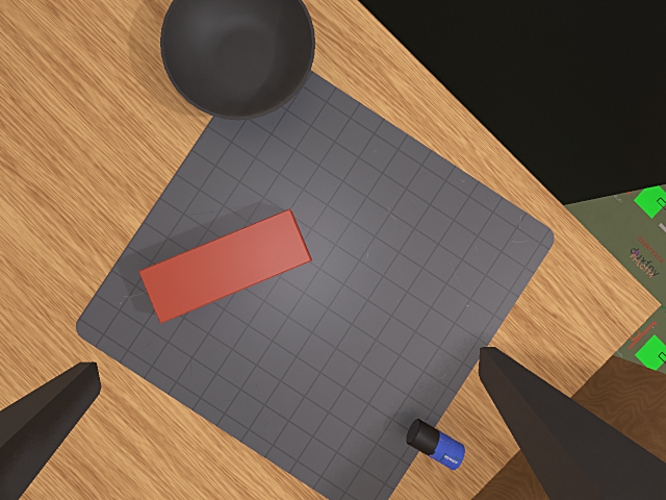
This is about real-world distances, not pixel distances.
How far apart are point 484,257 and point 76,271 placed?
408mm

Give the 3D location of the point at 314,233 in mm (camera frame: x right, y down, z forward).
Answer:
(-18, -16, 426)

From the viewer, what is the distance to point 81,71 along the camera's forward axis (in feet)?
1.40

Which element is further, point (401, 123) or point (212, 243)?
point (401, 123)

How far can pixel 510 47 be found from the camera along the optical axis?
0.67m

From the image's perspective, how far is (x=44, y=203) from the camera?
424mm

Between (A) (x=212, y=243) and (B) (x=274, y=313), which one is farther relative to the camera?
(B) (x=274, y=313)

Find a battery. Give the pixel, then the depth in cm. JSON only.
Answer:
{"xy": [435, 444], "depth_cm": 40.0}

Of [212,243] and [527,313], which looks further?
[527,313]

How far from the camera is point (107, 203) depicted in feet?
1.39

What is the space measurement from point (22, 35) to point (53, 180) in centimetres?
14.8

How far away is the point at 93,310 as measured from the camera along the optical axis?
422 mm

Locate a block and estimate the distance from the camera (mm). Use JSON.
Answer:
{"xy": [225, 266], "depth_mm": 393}

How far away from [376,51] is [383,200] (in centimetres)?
15.1

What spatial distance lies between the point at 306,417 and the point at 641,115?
0.59 m

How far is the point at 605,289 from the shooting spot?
0.43 meters

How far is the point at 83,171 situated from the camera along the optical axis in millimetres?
424

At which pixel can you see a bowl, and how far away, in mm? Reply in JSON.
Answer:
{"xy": [237, 54], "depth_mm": 423}

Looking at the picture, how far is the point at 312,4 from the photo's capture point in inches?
16.91

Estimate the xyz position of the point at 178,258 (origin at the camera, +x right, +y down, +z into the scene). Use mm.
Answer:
(-143, 8, 392)
